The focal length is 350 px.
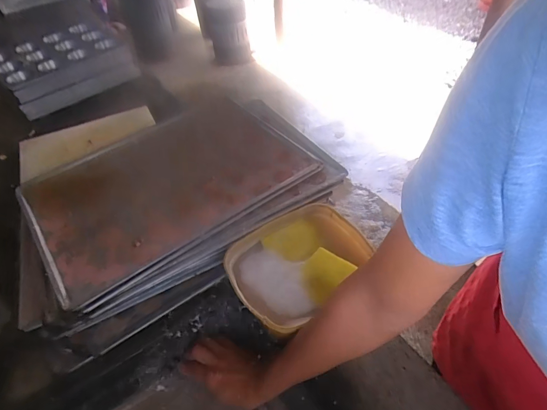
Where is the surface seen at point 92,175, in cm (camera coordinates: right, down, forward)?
(-33.6, -5.5, 67.4)

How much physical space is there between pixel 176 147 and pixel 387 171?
1.390m

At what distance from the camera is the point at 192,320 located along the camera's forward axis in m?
0.540

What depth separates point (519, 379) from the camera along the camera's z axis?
0.434 metres

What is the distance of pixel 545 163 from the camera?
16.0 centimetres

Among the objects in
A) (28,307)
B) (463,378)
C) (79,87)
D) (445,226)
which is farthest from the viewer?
(79,87)

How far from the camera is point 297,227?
573 mm

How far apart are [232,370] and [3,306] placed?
0.385 m

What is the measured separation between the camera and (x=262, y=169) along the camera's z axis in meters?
0.673

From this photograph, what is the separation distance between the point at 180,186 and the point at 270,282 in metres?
0.248

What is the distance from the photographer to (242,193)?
613 millimetres

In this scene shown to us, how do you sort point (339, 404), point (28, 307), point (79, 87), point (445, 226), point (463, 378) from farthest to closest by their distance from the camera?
point (79, 87)
point (463, 378)
point (28, 307)
point (339, 404)
point (445, 226)

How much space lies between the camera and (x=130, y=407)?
49.7 cm

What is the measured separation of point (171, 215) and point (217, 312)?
174 millimetres

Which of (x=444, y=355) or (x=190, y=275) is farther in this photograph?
(x=444, y=355)

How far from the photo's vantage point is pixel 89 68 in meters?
1.023

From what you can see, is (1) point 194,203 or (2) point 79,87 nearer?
(1) point 194,203

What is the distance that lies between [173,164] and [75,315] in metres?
0.305

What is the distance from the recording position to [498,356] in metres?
0.469

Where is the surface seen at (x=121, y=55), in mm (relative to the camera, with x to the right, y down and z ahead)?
(-458, -451, 1095)

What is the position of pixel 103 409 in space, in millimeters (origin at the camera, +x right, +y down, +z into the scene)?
(-237, 287, 505)

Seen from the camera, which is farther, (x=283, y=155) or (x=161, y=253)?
(x=283, y=155)

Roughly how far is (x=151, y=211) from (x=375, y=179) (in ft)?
4.658
